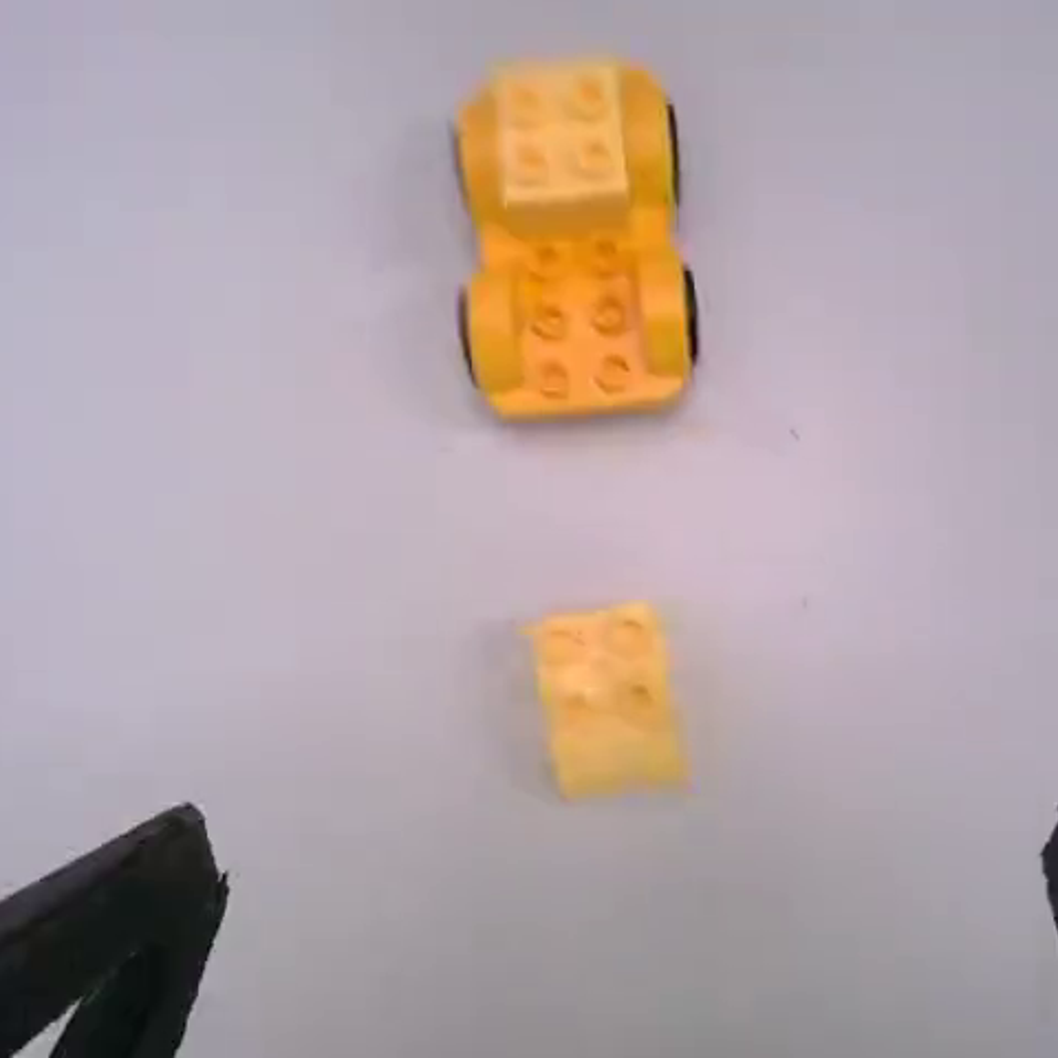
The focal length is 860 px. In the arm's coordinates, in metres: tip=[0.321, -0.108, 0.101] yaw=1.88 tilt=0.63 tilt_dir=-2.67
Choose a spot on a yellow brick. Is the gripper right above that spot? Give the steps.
Yellow brick: pixel (609, 702)
Where the gripper would land: (691, 756)
Error right in the picture ≈ -0.019 m
Error up in the picture ≈ 0.012 m
Picture right, in the arm's axes = (cos(yaw), sin(yaw)) = (cos(1.88), sin(1.88)) = (-0.304, 0.953)
Picture up, in the arm's axes = (-sin(yaw), cos(yaw)) = (-0.953, -0.304)
Move = error right × picture right + error up × picture up = -0.019 × (-0.304, 0.953) + 0.012 × (-0.953, -0.304) = (-0.006, -0.022) m
New position = tip + move = (0.321, -0.108) + (-0.006, -0.022) = (0.315, -0.130) m
Length of the move = √((-0.006)² + (-0.022)²) = 0.023 m
Lined up (within 0.02 m)? 0.023 ≥ 0.02, so no
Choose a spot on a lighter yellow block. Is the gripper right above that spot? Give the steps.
Lighter yellow block: pixel (563, 137)
Where the gripper would land: (691, 756)
Error right in the picture ≈ -0.029 m
Error up in the picture ≈ 0.152 m
Picture right, in the arm's axes = (cos(yaw), sin(yaw)) = (cos(1.88), sin(1.88)) = (-0.304, 0.953)
Picture up, in the arm's axes = (-sin(yaw), cos(yaw)) = (-0.953, -0.304)
Move = error right × picture right + error up × picture up = -0.029 × (-0.304, 0.953) + 0.152 × (-0.953, -0.304) = (-0.136, -0.074) m
New position = tip + move = (0.321, -0.108) + (-0.136, -0.074) = (0.185, -0.182) m
Length of the move = √((-0.136)² + (-0.074)²) = 0.155 m
Lined up (within 0.02 m)? 0.155 ≥ 0.02, so no
